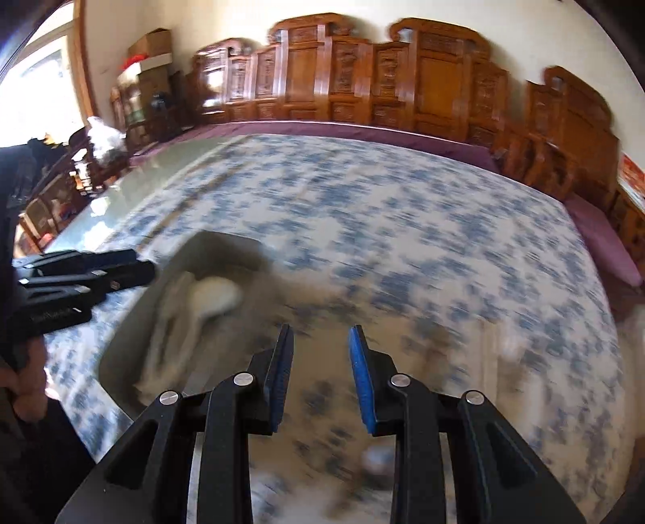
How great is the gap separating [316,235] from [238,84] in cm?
153.3

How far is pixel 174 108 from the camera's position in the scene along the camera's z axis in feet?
4.312

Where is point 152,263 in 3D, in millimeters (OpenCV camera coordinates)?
(-123, -6, 152)

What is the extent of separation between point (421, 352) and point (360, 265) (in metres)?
0.125

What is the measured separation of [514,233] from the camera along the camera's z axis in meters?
0.327

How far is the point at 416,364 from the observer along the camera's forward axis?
0.207 m

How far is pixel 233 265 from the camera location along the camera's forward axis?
0.294 m

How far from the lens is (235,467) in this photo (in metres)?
0.043

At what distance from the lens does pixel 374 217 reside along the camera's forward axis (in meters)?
0.355

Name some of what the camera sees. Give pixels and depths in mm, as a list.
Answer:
- blue-flowered tablecloth (403, 226): 338 mm

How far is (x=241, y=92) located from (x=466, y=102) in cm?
130.8

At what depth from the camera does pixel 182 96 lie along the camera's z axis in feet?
4.458

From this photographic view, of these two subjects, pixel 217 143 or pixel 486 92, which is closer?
pixel 217 143

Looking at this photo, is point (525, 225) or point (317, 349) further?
point (525, 225)

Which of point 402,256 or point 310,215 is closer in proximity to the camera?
point 402,256

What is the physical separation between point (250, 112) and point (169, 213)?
1.254 m

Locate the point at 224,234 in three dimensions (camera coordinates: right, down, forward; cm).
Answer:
(-10.9, -4.2, 26.4)

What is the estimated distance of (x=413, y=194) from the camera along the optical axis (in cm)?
40.0
